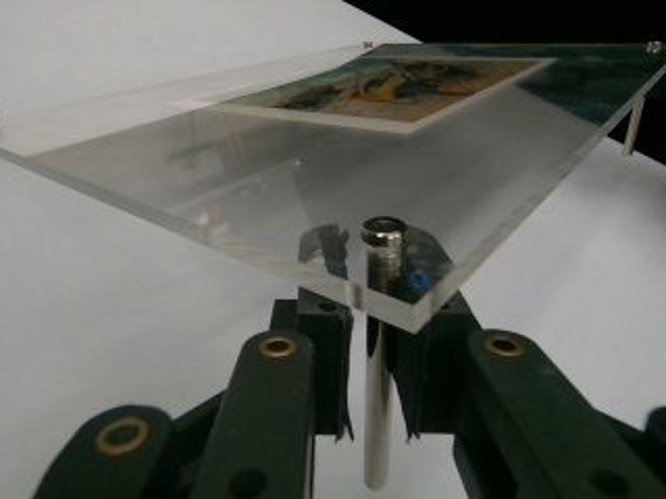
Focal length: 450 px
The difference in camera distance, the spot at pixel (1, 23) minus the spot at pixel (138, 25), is -1.9 inches.
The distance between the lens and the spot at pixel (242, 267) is 7.3 inches.
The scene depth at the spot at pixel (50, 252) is 6.7 inches.
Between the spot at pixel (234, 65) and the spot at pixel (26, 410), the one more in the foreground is the spot at pixel (26, 410).
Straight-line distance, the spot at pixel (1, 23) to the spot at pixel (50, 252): 9.7 inches.
